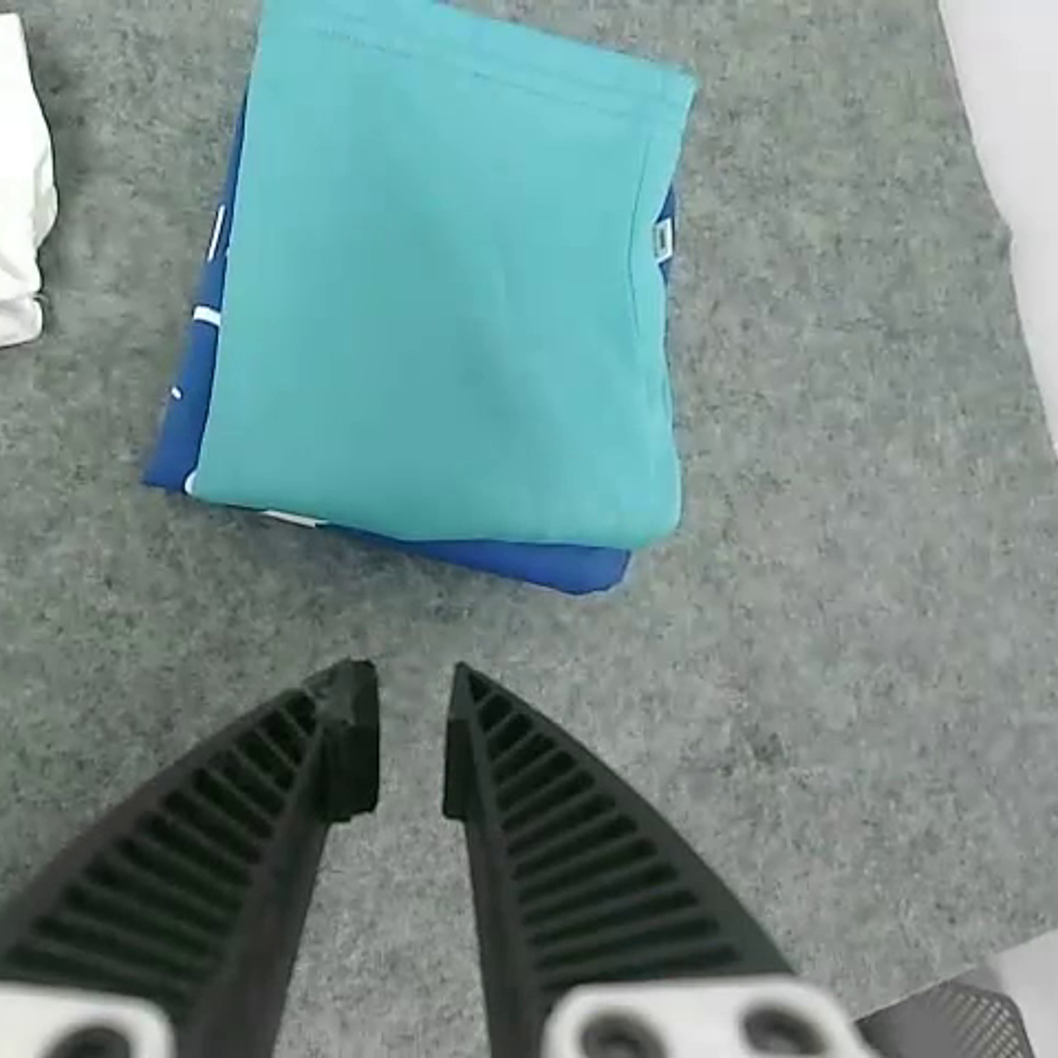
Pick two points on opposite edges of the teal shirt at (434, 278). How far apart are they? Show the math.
Actual size ≈ 14.3 cm
Edge pixels: (214, 224), (667, 337)
Apparent size = sqrt((667 - 214)^2 + (337 - 224)^2) = 467 px
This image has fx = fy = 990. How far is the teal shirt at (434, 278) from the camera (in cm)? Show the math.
Distance from the camera = focal length * actual size / apparent size = 990 * 14.3 / 467 = 30.3 cm
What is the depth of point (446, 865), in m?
0.312
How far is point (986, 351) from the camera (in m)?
0.445
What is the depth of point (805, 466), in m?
0.395
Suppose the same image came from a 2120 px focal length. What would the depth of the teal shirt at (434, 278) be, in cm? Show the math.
Distance from the camera = focal length * actual size / apparent size = 2120 * 14.3 / 467 = 64.9 cm
